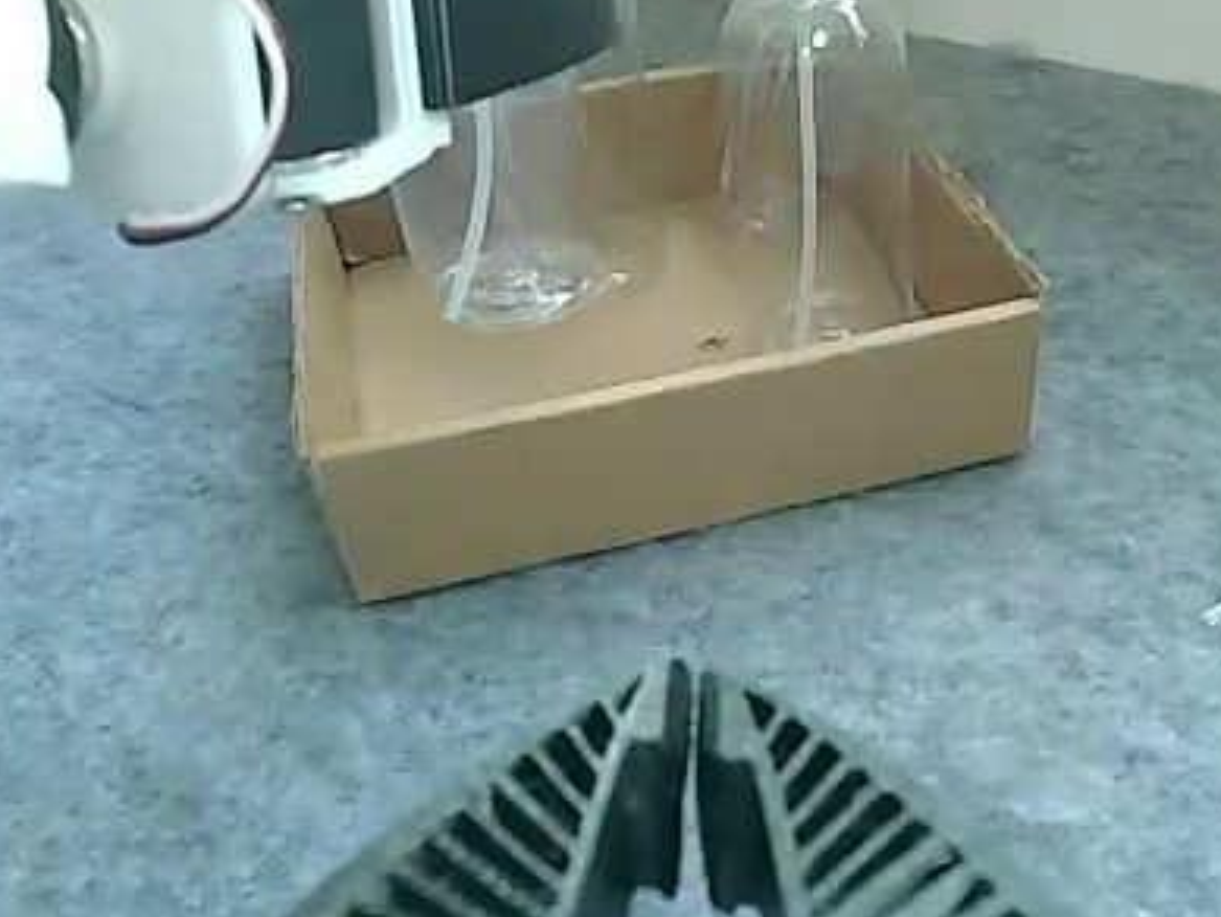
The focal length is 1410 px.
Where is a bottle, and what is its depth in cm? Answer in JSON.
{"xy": [814, 108], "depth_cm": 30.9}
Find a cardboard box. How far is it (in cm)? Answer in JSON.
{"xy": [466, 453], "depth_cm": 27.6}
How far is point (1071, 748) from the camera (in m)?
0.26
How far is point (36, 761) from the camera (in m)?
0.27
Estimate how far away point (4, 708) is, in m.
0.28
